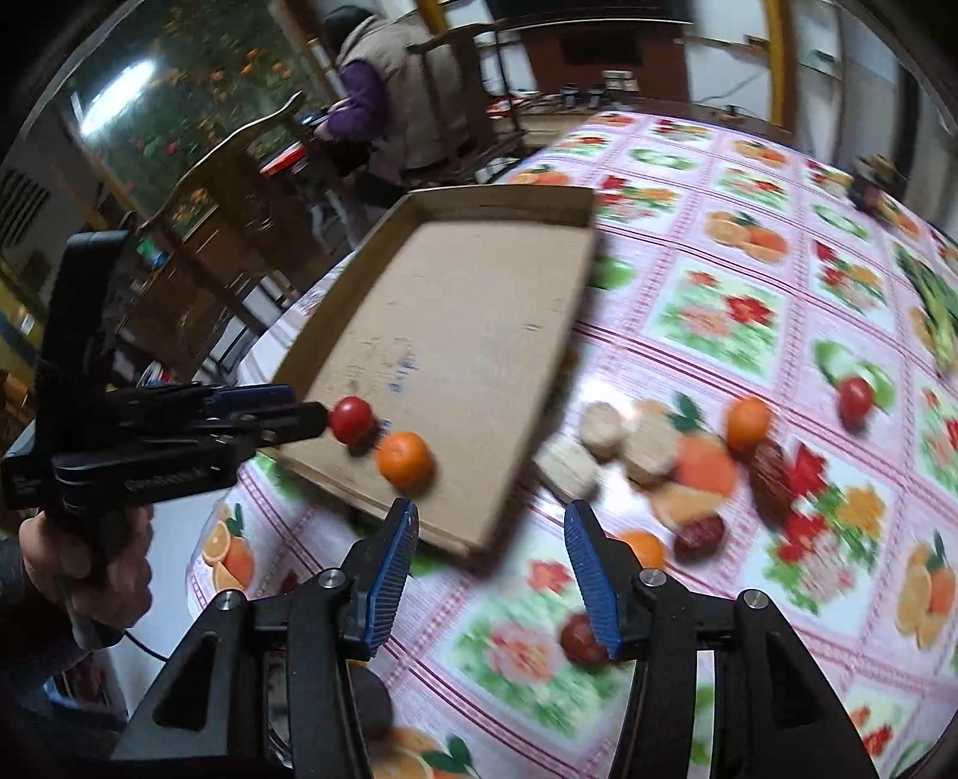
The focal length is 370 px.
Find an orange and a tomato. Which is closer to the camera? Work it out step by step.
Orange: at (404, 458), depth ≈ 21.0 cm
Tomato: at (351, 420), depth ≈ 23.2 cm
Compare the depths: 21.0 < 23.2
Answer: orange
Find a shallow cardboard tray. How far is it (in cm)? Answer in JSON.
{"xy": [447, 320], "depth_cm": 28.3}
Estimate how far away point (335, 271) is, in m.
0.755
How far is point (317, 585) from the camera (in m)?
0.072
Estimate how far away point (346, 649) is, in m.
0.062
